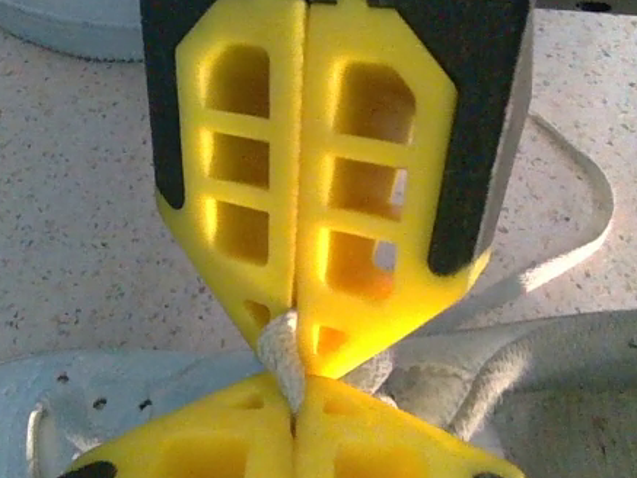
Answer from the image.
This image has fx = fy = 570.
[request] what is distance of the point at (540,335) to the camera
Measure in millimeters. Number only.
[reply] 136
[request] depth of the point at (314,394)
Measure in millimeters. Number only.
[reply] 84
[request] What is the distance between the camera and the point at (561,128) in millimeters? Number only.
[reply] 266
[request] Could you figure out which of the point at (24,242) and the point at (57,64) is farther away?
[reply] point at (57,64)
